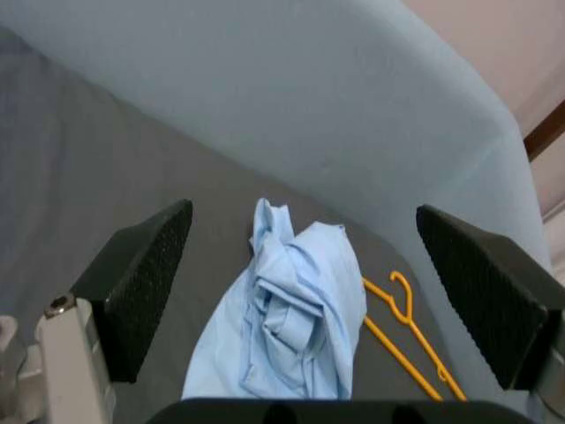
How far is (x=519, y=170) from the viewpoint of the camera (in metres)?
0.64

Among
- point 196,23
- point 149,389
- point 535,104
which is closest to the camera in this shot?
point 149,389

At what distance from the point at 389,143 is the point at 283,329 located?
1.511 ft

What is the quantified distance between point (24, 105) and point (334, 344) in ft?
1.82

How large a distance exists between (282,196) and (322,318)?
0.958ft

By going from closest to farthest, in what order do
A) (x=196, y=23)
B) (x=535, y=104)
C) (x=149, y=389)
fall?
(x=149, y=389)
(x=196, y=23)
(x=535, y=104)

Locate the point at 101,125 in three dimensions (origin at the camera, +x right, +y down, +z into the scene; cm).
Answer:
(-32.3, -11.8, 51.4)

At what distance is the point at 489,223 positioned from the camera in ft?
2.17

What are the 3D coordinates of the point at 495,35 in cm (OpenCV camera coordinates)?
(53.0, -32.7, 69.6)

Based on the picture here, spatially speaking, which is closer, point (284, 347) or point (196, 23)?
point (284, 347)

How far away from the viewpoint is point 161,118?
638 millimetres

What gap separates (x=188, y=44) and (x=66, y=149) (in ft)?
0.86

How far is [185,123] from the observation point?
0.64 meters

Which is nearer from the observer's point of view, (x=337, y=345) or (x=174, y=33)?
(x=337, y=345)

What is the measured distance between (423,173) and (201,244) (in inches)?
22.58

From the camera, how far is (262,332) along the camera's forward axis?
0.40 metres

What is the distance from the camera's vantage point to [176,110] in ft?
2.07

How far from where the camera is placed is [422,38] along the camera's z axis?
573 millimetres

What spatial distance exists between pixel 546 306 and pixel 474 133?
2.454 feet

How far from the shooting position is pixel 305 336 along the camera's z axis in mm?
399

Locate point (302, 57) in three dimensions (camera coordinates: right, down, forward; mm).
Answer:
(46, -237, 580)

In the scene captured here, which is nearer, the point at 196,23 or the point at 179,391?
the point at 179,391

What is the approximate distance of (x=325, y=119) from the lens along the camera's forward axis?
2.137ft
